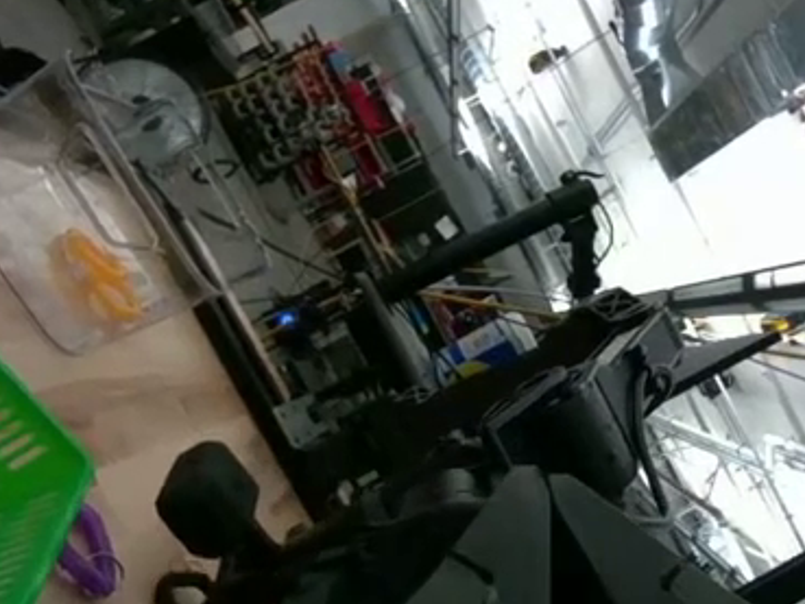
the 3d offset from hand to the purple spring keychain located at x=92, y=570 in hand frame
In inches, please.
left: 8.8 inches, down: 6.7 inches, forward: 8.7 inches
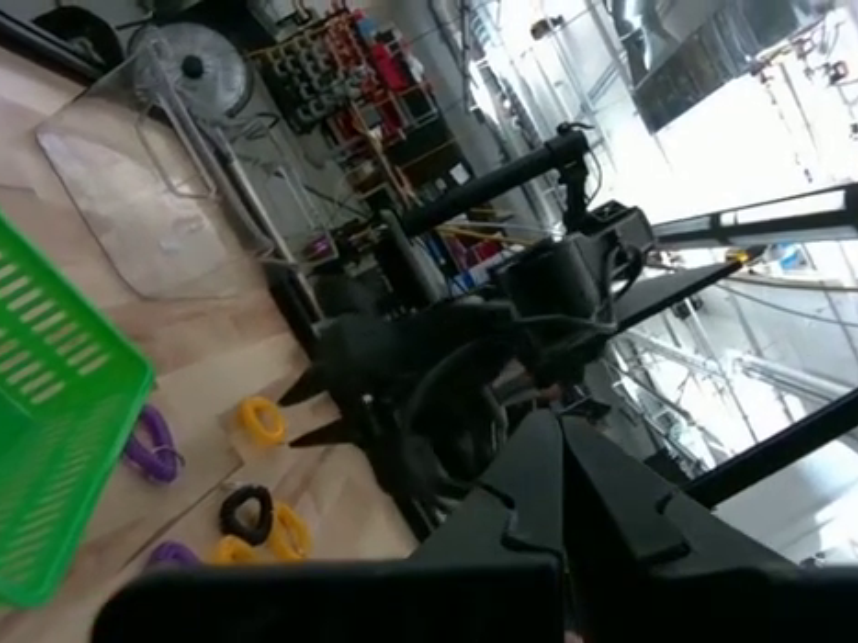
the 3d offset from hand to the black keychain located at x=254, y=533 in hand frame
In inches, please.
left: 7.8 inches, down: 8.9 inches, forward: 10.2 inches
